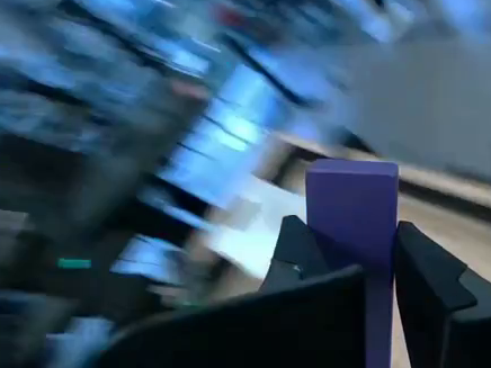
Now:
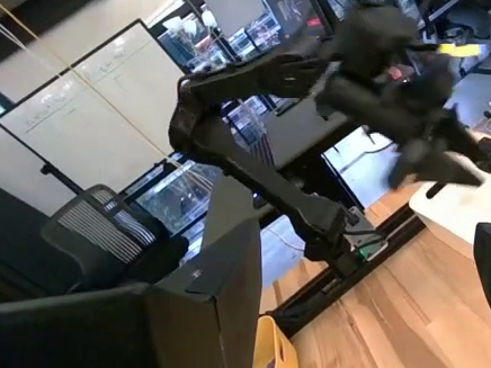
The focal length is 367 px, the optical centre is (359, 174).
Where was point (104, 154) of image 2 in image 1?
out of view
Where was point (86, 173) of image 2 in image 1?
out of view
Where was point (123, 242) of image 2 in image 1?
out of view
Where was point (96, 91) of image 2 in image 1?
out of view
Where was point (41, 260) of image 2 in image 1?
out of view
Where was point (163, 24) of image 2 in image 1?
out of view
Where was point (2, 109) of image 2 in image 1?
out of view
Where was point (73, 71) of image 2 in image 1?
out of view
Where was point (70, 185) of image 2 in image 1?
out of view
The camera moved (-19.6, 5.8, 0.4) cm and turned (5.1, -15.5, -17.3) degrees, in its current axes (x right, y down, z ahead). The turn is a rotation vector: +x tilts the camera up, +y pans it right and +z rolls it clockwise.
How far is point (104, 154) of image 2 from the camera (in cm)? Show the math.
Same point in image 1: out of view, so can't triangulate
Depth by eye ~ 280.9 cm
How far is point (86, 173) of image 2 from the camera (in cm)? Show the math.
Same point in image 1: out of view, so can't triangulate
Depth by eye ~ 280.4 cm
